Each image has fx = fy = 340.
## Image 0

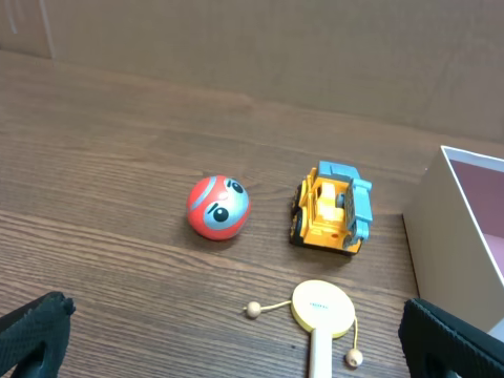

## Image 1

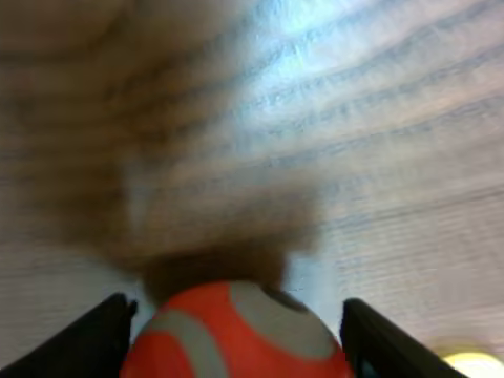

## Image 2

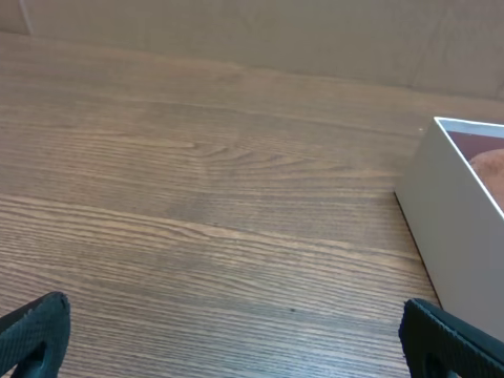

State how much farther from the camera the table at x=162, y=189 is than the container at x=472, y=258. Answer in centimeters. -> 9.0 cm
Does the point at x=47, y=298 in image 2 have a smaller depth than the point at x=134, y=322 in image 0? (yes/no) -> yes
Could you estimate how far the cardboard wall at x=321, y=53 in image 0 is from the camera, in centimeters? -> 55.2 cm
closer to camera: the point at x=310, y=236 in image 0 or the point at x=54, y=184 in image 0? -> the point at x=310, y=236 in image 0
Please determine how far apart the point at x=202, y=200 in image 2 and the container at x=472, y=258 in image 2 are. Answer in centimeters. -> 22.5 cm
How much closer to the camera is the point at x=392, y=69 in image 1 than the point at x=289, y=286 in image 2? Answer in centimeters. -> 18.0 cm
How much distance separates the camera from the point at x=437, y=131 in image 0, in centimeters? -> 60.8 cm
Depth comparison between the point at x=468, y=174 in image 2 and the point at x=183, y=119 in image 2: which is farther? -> the point at x=183, y=119 in image 2
